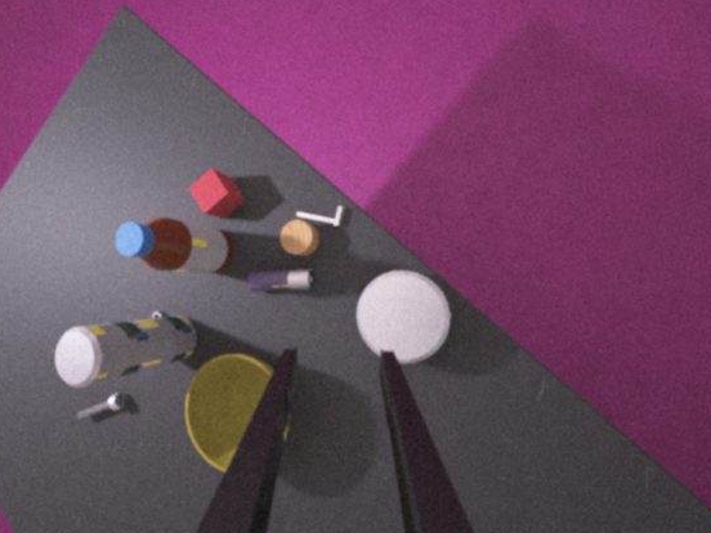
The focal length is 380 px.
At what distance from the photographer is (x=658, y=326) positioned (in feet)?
3.083

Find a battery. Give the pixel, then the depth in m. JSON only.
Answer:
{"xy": [281, 280], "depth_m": 0.394}

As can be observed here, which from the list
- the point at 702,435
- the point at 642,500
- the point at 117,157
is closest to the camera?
the point at 642,500

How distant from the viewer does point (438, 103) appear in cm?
109.1

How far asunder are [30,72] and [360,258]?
197.7 cm

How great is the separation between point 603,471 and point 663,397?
31.36 inches

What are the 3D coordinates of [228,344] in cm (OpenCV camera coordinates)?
(-14.7, 9.0, 42.9)

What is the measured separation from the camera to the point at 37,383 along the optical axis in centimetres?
50.0

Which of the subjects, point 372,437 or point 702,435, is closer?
point 372,437

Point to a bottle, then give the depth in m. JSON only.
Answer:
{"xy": [177, 246], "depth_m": 0.344}

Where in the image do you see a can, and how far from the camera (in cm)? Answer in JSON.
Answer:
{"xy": [403, 316], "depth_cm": 34.7}

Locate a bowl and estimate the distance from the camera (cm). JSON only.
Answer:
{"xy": [224, 404], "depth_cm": 41.7}

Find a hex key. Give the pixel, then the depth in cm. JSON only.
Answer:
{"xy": [322, 218], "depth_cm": 40.1}

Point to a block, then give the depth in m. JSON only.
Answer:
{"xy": [217, 193], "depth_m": 0.401}

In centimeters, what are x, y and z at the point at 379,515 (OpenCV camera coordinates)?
(2.3, 24.6, 37.9)

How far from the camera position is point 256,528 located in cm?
7.3

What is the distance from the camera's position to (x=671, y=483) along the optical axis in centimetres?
32.3

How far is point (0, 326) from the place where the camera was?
0.524 metres

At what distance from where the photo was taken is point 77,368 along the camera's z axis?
1.032 feet

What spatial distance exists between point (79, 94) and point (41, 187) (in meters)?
0.143

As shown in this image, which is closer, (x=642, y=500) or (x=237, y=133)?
(x=642, y=500)

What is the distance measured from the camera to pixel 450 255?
1.064 m

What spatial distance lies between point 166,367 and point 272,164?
27.7cm
